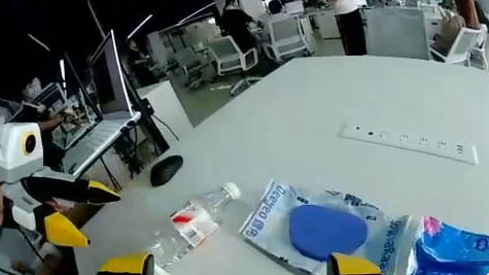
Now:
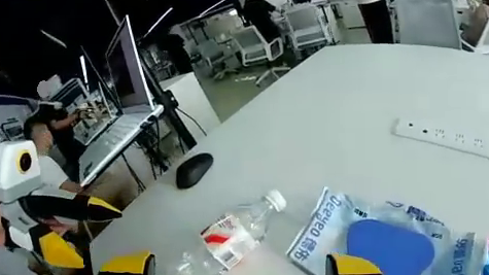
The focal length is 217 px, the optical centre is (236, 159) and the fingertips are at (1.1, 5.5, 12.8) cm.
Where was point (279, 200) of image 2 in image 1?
[234, 190]
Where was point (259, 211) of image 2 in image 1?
[218, 199]
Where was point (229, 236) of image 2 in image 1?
[192, 216]
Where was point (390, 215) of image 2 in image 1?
[328, 201]
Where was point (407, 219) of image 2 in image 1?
[343, 205]
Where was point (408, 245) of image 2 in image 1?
[343, 225]
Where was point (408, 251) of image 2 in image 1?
[343, 230]
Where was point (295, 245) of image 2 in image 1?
[247, 225]
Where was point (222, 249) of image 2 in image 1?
[187, 228]
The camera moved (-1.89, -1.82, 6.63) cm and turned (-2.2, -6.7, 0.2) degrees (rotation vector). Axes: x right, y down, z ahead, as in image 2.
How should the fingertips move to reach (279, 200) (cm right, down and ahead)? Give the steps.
Same point in image 1: (234, 190)
Lens distortion: too large to triangulate
Depth ≈ 27.2 cm
Right of the camera ≈ 5.5 cm
Down from the camera ≈ 5.3 cm
From the fingertips = (right, down, depth) − fingertips = (5.5, 5.3, 27.2) − (1.1, 5.5, 12.8) = (4.4, -0.2, 14.4) cm
Between the fingers? no
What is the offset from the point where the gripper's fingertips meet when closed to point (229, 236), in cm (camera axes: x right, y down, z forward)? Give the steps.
Same point in image 1: (192, 216)
Lens distortion: small
Corrected for the turn = (192, 216) rotated by (2.2, 6.7, -0.2) degrees = (218, 206)
Disparity in y = 206 − 236 = -30 px
Pixels from centre = 206 − 159 = 47 px
Depth = (focal length × move down − pixels from centre × move ahead) / disparity = (217 × (-1.82) − 47 × 6.63) / (-30) = (-394.94 − 311.61) / (-30) = -706.55 / (-30) = 23.6 cm
Right of the camera ≈ -0.8 cm
Down from the camera ≈ 8.8 cm
From the fingertips = (right, down, depth) − fingertips = (-0.8, 8.8, 23.6) − (1.1, 5.5, 12.8) = (-1.9, 3.3, 10.8) cm
Between the fingers? no
